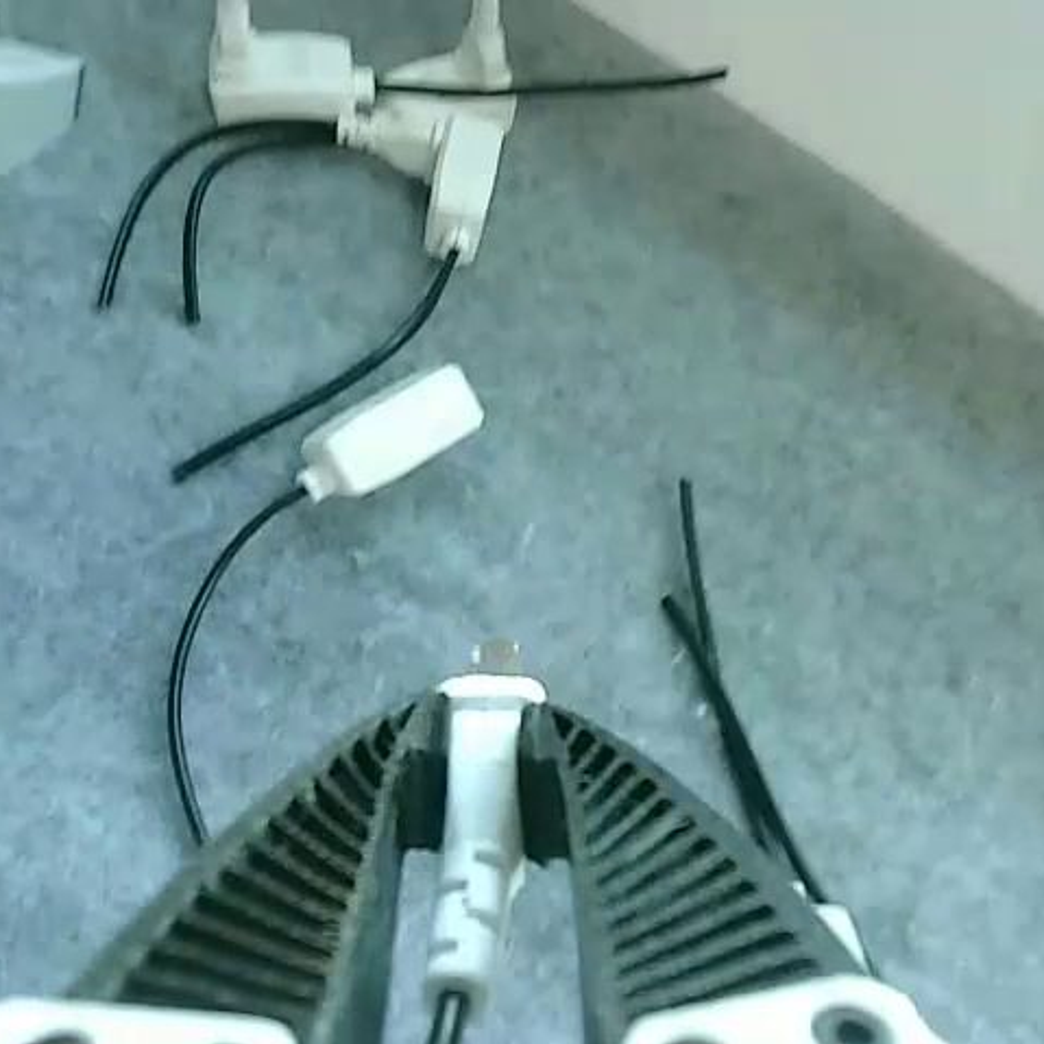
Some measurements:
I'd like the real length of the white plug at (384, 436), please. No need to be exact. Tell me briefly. Probably 0.06 m.
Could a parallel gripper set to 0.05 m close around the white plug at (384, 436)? Yep.
